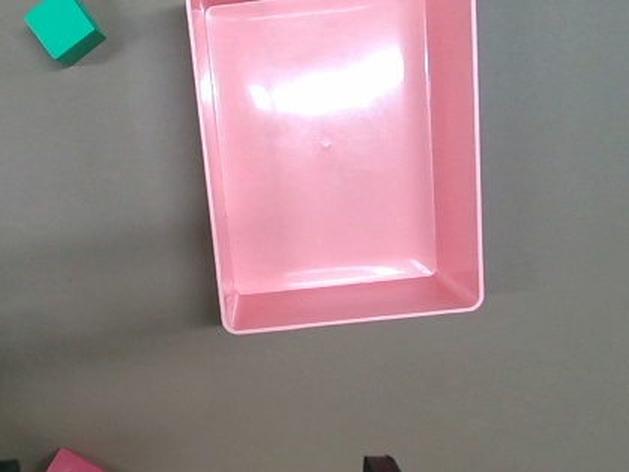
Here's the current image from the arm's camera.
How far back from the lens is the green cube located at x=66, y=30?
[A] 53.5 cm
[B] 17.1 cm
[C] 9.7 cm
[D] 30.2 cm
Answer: A
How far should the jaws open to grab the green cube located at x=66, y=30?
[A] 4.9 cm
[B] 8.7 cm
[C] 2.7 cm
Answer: A
